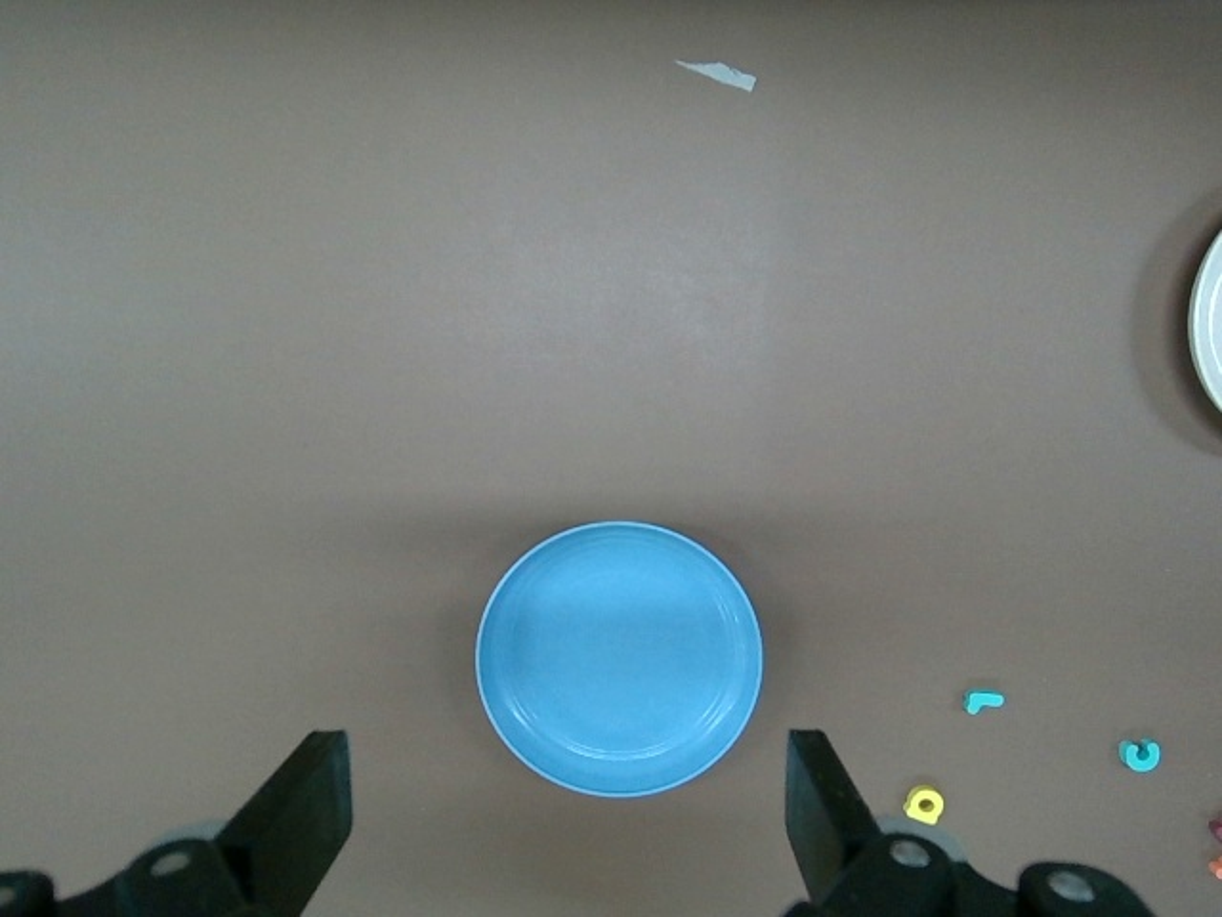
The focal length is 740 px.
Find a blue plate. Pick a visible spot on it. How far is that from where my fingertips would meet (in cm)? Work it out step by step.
Where the fingertips would meet: at (570, 746), depth ≈ 16.4 cm
Blue plate: at (617, 648), depth ≈ 52.9 cm
Ahead = object depth - fingertip depth = 52.9 - 16.4 = 36.5 cm
Right of the fingertips ≈ 1.1 cm
Down from the fingertips ≈ 6.8 cm
Total distance = √(ahead² + right² + down²) = √(36.5² + 1.1² + 6.8²) = 37.1 cm
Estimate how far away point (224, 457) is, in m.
0.521
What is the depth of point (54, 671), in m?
0.540
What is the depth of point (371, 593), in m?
0.531
